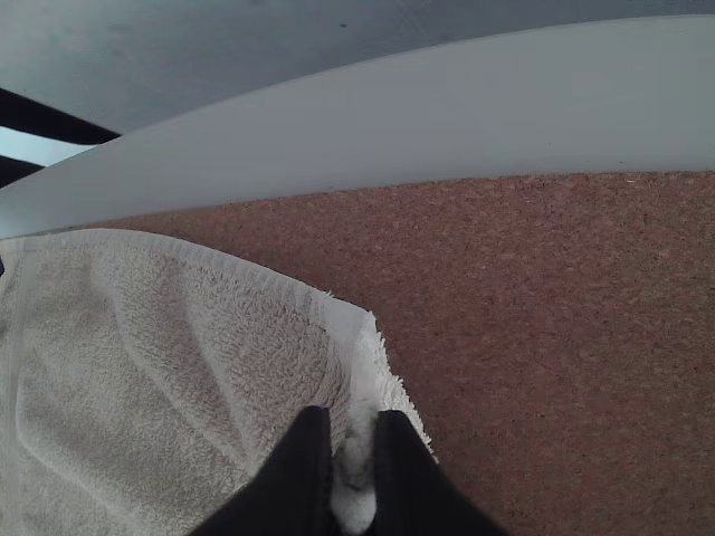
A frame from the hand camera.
How much extra depth does the spot at [463, 87] have over the spot at [498, 404]?
34 millimeters
please estimate depth for the spot at [399, 431]
81 millimeters
Find the depth of the spot at [658, 175].
152 millimeters
The spot at [242, 45] is how far from the camera?
701 millimeters
Camera-wise, the spot at [628, 192] or the spot at [253, 78], which is closer?
The spot at [628, 192]
